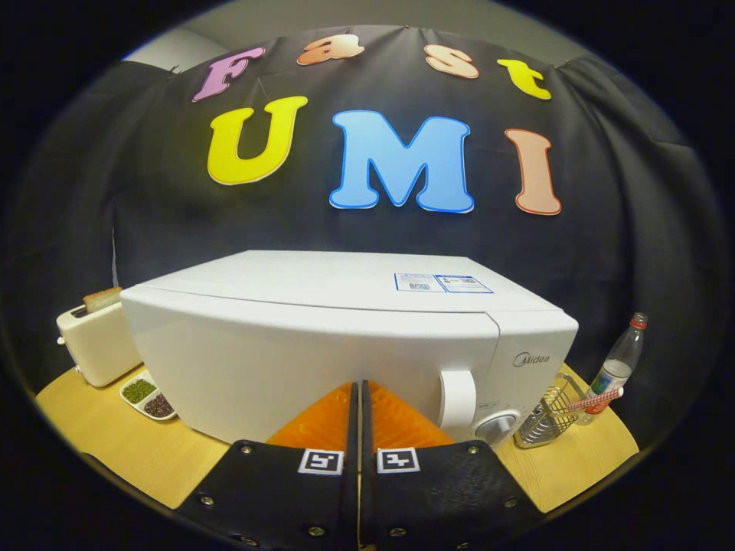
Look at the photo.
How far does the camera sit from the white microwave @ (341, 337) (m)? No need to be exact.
0.13 m
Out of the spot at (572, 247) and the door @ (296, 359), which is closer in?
The door @ (296, 359)
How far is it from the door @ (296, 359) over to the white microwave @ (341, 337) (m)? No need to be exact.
0.03 m
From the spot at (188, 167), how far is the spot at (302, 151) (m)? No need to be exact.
0.38 m
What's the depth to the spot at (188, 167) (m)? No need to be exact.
0.55 m
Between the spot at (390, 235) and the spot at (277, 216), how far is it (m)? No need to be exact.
0.28 m
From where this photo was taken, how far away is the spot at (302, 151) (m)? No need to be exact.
0.54 m
